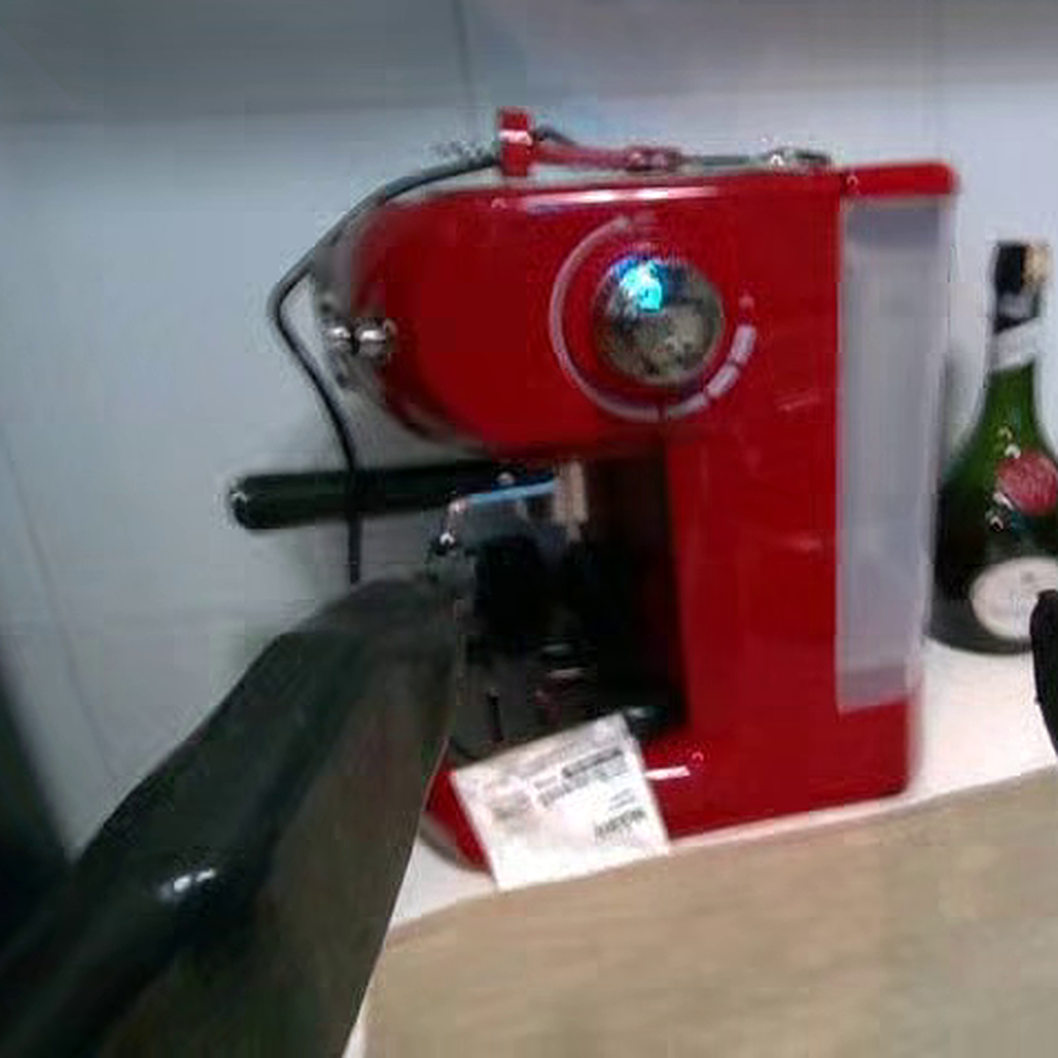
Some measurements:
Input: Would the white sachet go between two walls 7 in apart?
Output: Yes.
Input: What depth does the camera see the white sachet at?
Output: Roughly 14.8 in.
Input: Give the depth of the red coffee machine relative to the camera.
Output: Roughly 13.9 in.
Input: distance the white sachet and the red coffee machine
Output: Roughly 6.2 in.
